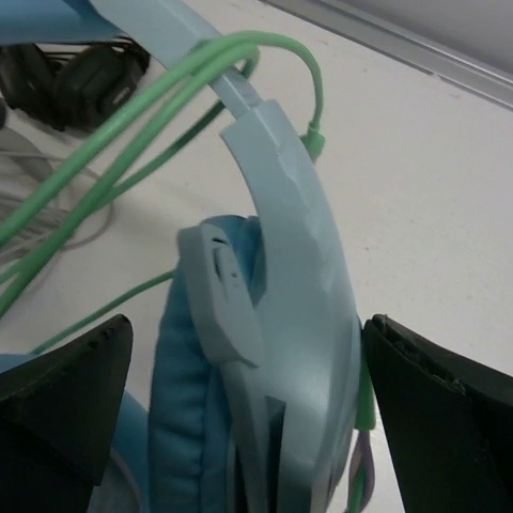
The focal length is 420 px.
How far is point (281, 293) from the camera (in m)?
0.094
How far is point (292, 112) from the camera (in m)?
0.454
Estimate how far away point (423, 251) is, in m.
0.419
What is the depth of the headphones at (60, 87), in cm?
40.2
